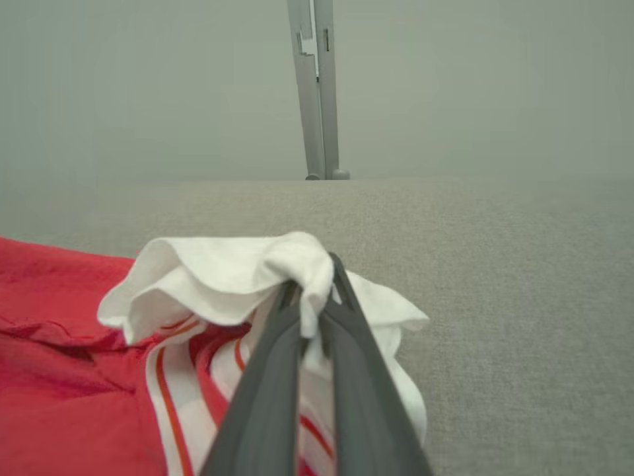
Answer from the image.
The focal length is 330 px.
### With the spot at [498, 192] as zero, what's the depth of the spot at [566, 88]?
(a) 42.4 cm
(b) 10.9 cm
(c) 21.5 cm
c

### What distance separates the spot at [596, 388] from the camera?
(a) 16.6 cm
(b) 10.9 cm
a

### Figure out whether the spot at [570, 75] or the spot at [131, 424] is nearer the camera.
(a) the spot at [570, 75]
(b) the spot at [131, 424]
b

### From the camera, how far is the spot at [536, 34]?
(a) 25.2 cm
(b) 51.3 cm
b

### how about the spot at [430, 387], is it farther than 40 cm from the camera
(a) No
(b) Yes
a

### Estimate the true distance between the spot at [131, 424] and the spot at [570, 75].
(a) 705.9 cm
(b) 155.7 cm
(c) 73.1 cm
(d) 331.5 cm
c

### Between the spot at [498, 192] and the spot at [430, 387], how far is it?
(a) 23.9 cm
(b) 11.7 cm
a

